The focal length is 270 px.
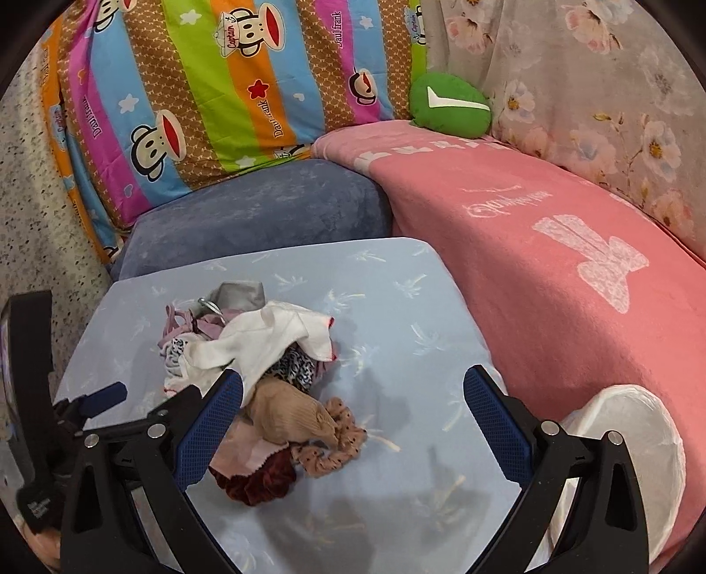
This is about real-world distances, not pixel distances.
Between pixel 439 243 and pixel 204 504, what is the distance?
1.775ft

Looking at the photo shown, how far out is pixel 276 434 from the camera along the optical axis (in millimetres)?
182

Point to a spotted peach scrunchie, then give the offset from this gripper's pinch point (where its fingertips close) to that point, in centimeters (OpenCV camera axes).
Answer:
(331,456), offset (-2.0, 9.2, 6.4)

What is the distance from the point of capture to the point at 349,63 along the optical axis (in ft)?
2.285

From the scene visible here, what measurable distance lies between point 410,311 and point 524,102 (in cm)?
97.4

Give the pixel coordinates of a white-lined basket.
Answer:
(655, 460)

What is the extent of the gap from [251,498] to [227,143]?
0.907 m

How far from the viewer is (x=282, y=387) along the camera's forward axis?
0.635ft

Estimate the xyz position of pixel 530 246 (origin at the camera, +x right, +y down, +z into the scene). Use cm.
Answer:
(26.0, -7.5, 34.0)

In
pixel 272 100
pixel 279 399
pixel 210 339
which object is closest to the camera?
pixel 279 399

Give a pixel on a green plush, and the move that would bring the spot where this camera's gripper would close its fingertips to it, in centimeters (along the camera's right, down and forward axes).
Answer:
(450, 106), offset (37.8, -79.8, 71.8)

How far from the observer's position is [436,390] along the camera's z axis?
249 mm

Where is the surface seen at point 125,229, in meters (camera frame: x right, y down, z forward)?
(-0.795, -0.235, 0.674)

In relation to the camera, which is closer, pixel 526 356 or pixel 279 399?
pixel 279 399

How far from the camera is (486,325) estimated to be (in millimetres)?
446

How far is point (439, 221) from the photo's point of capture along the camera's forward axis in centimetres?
48.8

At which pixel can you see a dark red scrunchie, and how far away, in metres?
(260, 481), 0.171 metres

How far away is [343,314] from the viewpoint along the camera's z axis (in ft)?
1.079

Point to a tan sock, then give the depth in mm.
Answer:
[291, 420], 181 mm

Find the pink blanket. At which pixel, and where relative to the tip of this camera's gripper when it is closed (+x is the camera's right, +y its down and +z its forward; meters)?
[550,247], offset (0.294, -0.112, 0.201)

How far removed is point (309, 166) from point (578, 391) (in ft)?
2.996

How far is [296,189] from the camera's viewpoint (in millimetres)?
678

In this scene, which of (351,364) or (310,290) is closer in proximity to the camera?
(351,364)
